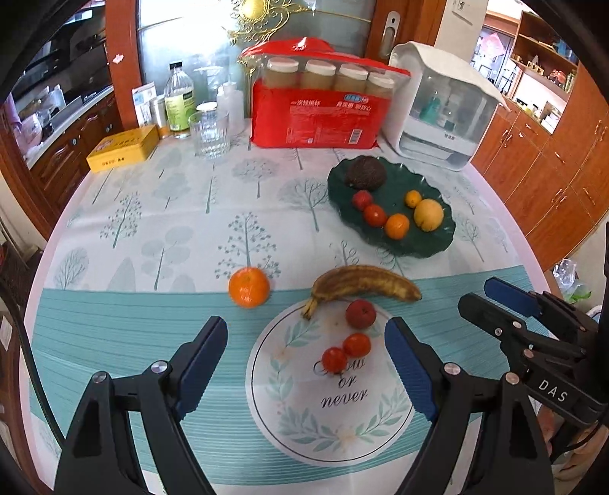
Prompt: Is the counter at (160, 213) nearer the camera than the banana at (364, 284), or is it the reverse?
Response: banana

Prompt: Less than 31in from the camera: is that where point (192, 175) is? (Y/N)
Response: Y

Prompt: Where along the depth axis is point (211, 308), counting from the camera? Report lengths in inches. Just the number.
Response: 10.1

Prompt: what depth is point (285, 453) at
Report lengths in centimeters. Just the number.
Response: 17.7

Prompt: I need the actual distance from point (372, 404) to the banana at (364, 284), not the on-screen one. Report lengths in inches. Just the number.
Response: 5.6

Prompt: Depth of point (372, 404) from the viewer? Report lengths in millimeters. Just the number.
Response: 215

